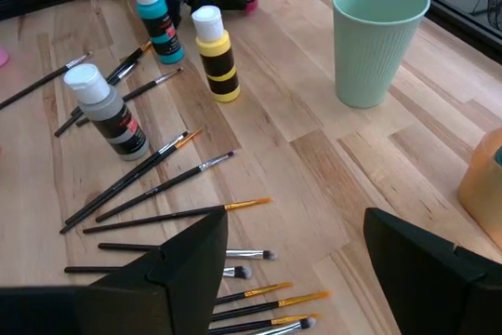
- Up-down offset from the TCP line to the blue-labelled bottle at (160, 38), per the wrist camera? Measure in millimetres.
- up by 74mm
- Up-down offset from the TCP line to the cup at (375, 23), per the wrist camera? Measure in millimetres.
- up by 79mm
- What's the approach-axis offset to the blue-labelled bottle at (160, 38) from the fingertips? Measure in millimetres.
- 310mm
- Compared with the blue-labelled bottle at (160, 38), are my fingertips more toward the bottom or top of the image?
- bottom
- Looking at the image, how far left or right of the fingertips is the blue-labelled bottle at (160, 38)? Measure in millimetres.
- left by 152mm
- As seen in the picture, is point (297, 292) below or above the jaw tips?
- below
